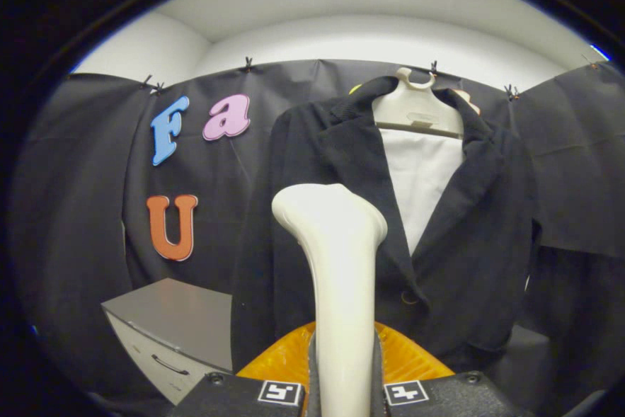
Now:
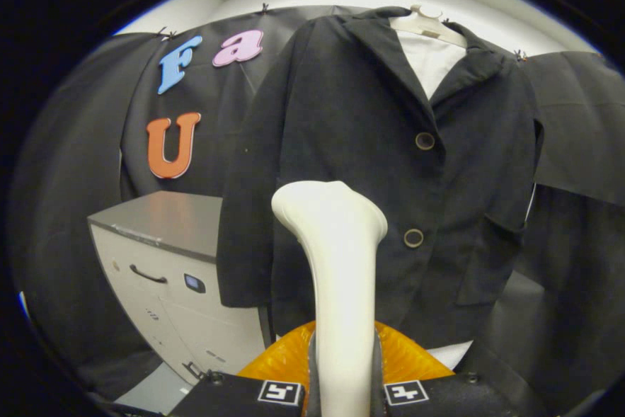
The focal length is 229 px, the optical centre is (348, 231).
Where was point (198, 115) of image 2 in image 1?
[195, 199]
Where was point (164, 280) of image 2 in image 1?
[186, 372]
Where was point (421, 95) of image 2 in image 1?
[407, 249]
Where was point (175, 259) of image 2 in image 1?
[196, 366]
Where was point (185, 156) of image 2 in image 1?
[187, 240]
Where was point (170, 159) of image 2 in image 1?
[173, 242]
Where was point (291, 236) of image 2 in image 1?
hidden
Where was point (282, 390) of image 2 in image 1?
on the gripper
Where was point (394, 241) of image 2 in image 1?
hidden
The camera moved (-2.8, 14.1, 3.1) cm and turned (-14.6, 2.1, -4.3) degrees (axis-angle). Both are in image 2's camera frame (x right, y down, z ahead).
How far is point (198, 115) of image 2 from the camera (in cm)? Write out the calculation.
Same point in image 1: (195, 199)
Lens distortion: too large to triangulate
Depth by eye ~ 61.4 cm
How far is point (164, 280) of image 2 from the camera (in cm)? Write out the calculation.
Same point in image 1: (186, 372)
Lens distortion: too large to triangulate
Depth by eye ~ 31.9 cm
